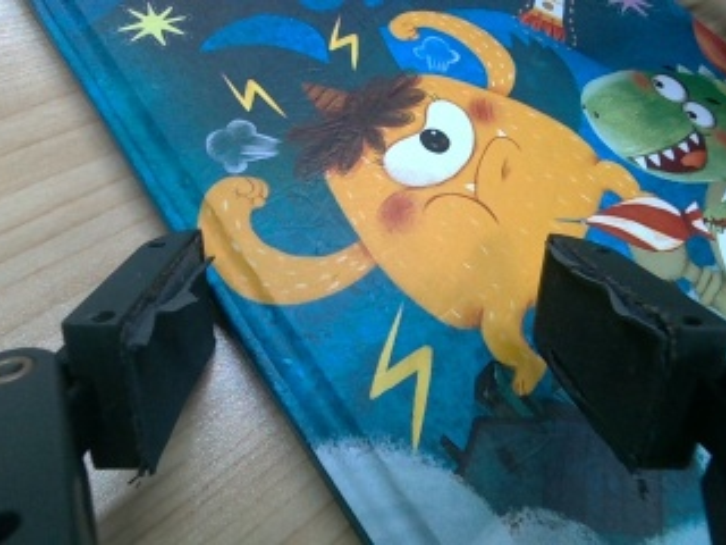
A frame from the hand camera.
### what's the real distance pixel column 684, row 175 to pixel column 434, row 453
11.7cm

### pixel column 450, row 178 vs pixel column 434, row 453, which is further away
Pixel column 450, row 178

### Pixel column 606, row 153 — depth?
14.7cm

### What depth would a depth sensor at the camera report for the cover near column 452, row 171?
13.0cm

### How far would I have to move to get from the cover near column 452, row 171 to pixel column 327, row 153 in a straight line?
3.3cm

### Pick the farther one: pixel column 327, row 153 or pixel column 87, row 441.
Pixel column 327, row 153

